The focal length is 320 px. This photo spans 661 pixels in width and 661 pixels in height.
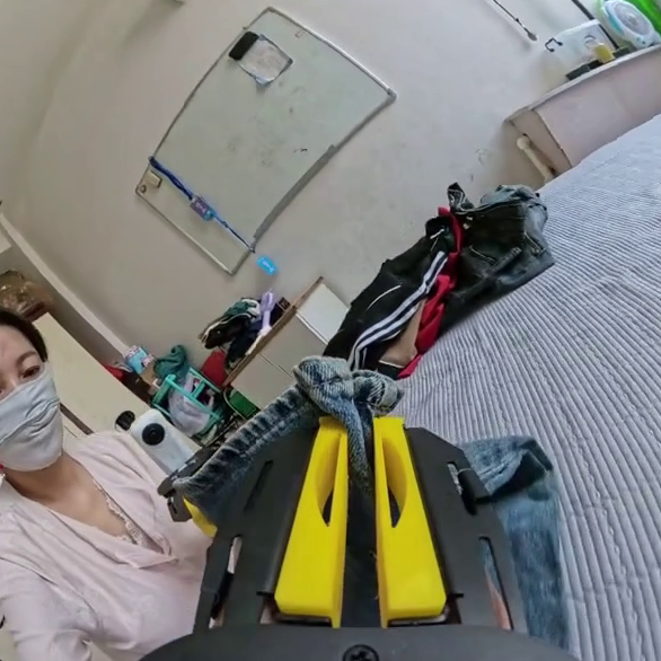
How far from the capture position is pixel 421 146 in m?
1.483

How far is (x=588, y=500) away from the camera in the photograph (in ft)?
0.598

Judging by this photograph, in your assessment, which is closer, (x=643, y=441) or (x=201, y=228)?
(x=643, y=441)

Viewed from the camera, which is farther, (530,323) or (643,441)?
(530,323)

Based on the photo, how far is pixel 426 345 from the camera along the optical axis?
2.091 ft

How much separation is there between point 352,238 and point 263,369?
853 millimetres

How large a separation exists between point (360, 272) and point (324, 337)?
56.0 centimetres

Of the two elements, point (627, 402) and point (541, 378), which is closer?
point (627, 402)

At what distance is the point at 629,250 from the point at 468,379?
0.365 meters

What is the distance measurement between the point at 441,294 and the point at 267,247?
56.95 inches

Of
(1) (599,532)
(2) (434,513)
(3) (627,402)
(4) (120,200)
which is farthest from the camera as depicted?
(4) (120,200)

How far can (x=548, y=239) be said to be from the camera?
2.046ft

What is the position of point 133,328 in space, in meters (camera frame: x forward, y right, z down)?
(2.449, -1.664, -0.098)

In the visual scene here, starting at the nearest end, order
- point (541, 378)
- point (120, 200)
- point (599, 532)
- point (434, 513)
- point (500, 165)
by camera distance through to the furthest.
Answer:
point (434, 513) → point (599, 532) → point (541, 378) → point (500, 165) → point (120, 200)

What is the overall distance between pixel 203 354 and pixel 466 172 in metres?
2.080

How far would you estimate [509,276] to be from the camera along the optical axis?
22.82 inches

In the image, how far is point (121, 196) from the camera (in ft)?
6.411

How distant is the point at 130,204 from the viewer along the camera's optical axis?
1.966 metres

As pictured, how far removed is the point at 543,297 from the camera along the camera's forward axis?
1.561 ft

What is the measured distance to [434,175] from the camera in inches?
59.83

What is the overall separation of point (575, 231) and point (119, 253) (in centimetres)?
268.7

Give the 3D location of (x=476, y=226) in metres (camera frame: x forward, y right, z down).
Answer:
(0.681, 0.327, -0.257)

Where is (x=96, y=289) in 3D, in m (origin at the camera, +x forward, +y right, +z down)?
(2.390, -2.022, -0.474)
